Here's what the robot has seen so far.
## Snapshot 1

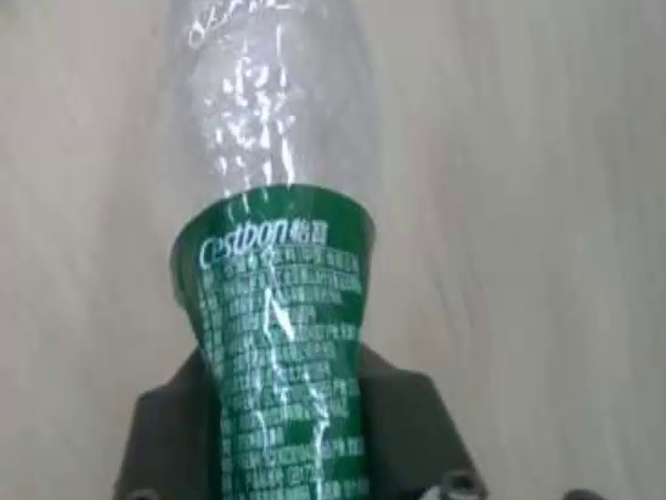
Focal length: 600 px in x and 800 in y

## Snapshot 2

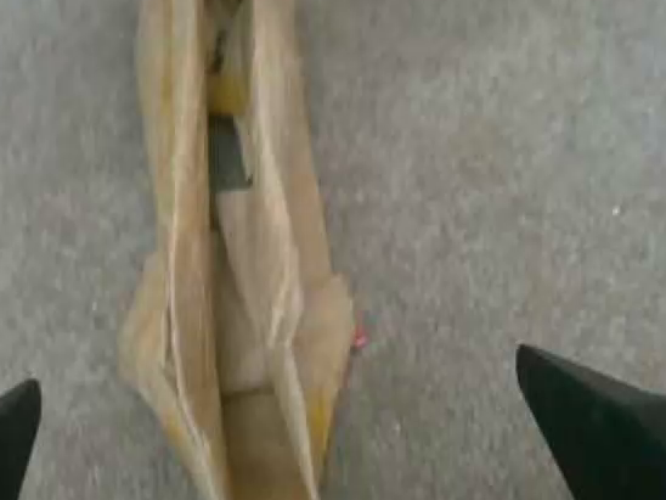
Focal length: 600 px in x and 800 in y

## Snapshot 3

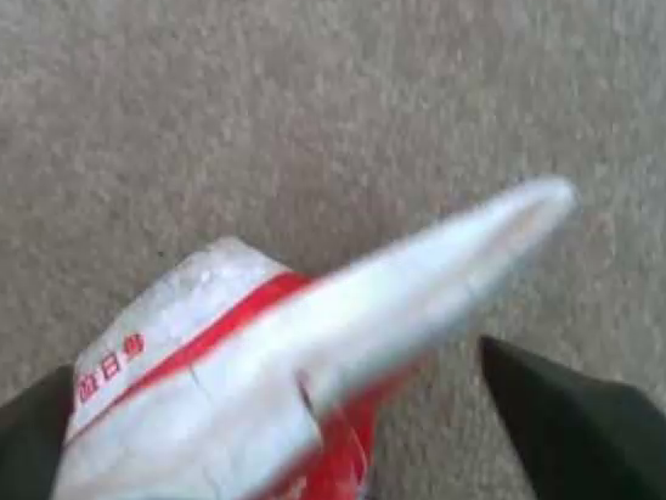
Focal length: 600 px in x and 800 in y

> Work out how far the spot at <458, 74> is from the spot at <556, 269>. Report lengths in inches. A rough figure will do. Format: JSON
{"result_in": 2}
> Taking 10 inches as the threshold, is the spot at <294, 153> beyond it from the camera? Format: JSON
{"result": false}
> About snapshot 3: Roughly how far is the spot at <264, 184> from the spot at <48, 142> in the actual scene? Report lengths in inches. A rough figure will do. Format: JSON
{"result_in": 3}
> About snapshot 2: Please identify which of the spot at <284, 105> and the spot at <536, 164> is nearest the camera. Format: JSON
{"result": "spot at <284, 105>"}
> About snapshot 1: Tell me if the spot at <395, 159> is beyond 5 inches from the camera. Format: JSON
{"result": true}
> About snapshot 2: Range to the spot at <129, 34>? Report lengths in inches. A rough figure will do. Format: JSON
{"result_in": 10}
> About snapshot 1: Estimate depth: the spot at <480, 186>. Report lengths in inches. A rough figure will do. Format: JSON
{"result_in": 11}
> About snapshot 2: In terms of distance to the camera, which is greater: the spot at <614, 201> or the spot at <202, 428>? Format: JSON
{"result": "spot at <614, 201>"}
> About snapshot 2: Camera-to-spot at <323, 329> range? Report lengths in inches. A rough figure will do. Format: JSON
{"result_in": 8}
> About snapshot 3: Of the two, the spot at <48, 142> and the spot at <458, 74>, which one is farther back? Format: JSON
{"result": "spot at <458, 74>"}
